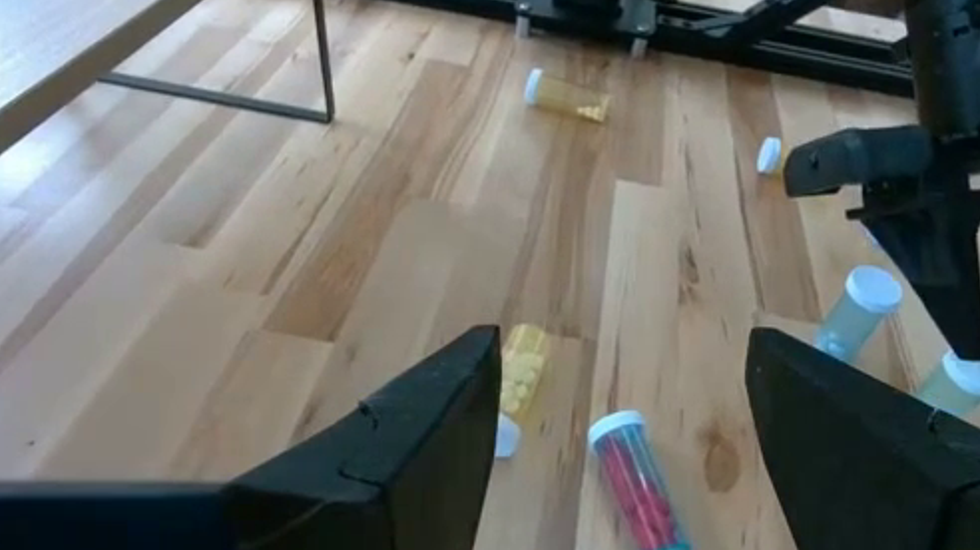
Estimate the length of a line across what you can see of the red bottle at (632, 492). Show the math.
Physical span ≈ 2.2 cm
Endpoints: (615, 499), (663, 482)
Apparent span = √((663 - 615)² + (499 - 482)²) = 51 px
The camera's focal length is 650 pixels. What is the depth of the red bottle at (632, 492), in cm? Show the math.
Distance = focal length · physical span / apparent span = 650 · 2.2 / 51 = 28.0 cm
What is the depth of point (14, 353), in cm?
29.1
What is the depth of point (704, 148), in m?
0.487
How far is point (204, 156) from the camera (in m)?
0.402
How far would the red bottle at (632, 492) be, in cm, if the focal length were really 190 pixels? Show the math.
Distance = focal length · physical span / apparent span = 190 · 2.2 / 51 = 8.2 cm
